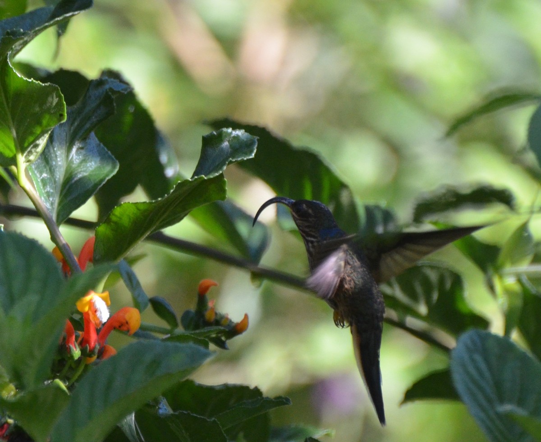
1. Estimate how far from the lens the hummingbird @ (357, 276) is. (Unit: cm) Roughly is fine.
53 centimetres
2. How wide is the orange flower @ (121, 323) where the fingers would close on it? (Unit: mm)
9 millimetres
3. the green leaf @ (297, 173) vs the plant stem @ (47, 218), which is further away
the green leaf
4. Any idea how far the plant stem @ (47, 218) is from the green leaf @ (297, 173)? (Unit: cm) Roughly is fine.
18 centimetres
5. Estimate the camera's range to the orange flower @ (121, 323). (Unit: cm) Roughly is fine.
39 centimetres
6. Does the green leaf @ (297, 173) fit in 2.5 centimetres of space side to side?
no
